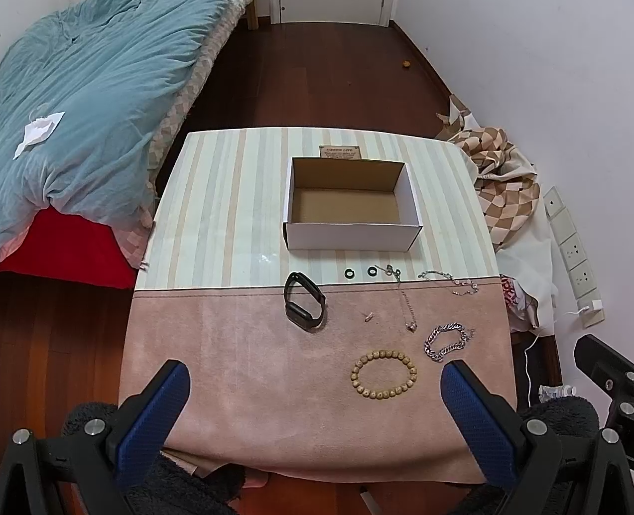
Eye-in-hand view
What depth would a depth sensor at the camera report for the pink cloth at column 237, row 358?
approx. 36.4 cm
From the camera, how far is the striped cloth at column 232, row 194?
approx. 48.4 cm
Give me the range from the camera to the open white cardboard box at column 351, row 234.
approx. 40.1 cm
